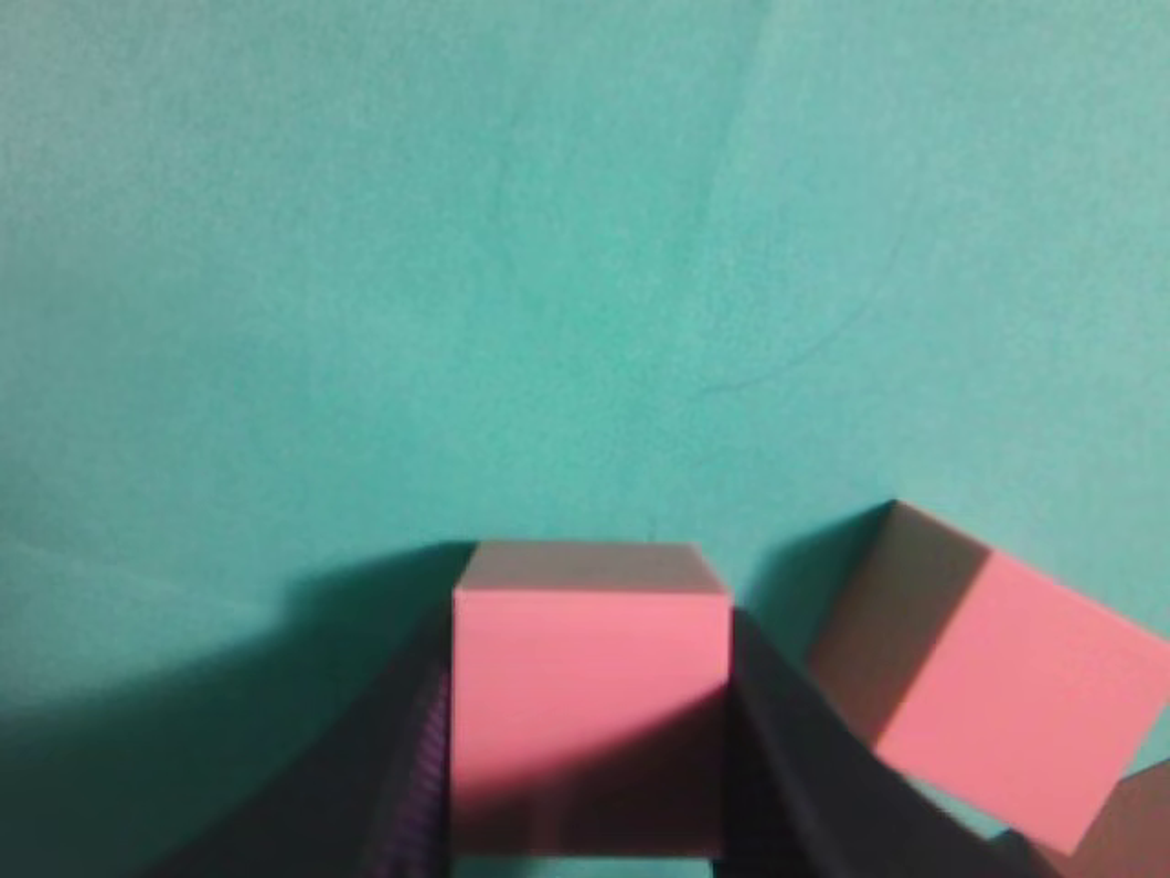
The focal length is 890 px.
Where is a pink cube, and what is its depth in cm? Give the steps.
Pixel: (989, 681)
Endpoints: (932, 781), (1044, 576)
Span in the image = √((1044 − 932)² + (781 − 576)²) = 234 px
Actual span ≈ 3.0 cm
Depth = focal length × actual span ÷ span in the image = 890 × 3.0 ÷ 234 = 11.4 cm
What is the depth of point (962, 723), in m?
0.115
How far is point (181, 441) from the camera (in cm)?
13.4
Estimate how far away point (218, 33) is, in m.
0.129
